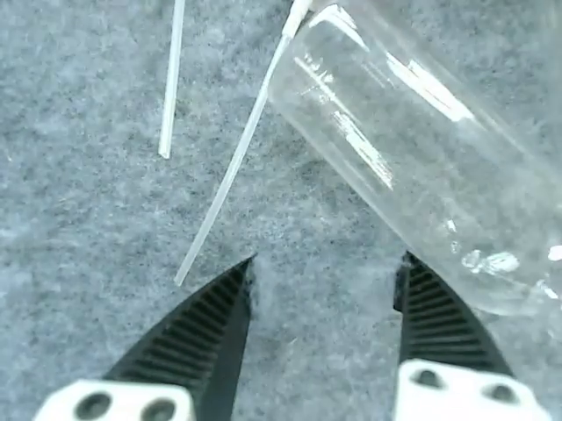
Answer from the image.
The depth of the surface at (384, 53) is 128 mm.
Seen from the camera, the surface at (282, 125) lies at a depth of 137 mm.
The distance from the surface at (299, 165) to the surface at (125, 159) is 61 mm.
The distance from the surface at (334, 180) to the surface at (363, 384) is 68 mm.
From the viewpoint of this photo, the surface at (125, 159) is 140 mm away.
The camera sees the surface at (334, 180) at a depth of 134 mm.
The surface at (363, 384) is at a depth of 130 mm.
